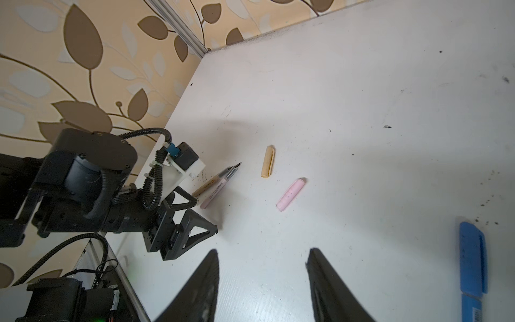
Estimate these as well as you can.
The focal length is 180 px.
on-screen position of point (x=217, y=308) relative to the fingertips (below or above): Below.
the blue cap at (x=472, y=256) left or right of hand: Right.
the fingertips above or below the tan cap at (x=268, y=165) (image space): Below.
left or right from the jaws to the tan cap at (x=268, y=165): Right.
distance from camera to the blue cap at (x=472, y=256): 0.17 metres.
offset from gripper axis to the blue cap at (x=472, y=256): Right: 0.19 metres and down: 0.06 metres.
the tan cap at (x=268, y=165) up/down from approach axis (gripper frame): Down: 0.07 metres.
